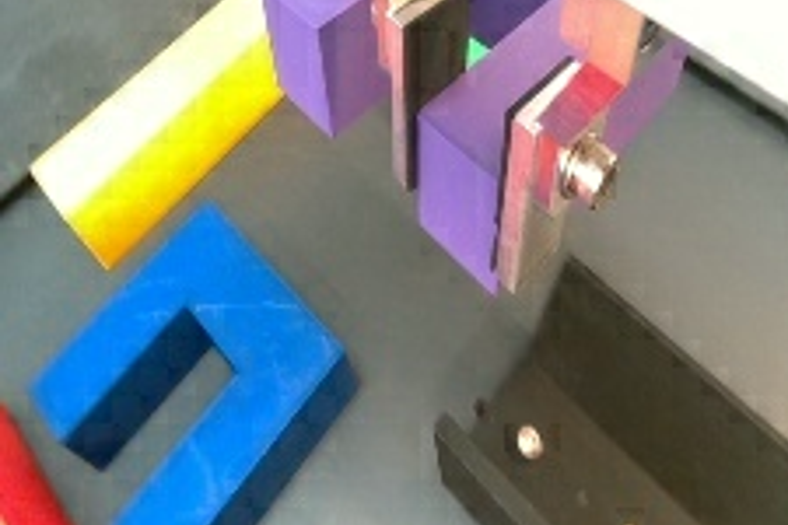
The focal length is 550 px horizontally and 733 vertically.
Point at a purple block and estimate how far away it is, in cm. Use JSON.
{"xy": [323, 29], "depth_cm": 16.6}
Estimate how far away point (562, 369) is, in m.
0.242
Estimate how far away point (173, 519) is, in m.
0.210
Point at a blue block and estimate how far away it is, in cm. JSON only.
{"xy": [208, 288], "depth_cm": 24.9}
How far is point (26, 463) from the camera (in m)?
0.241
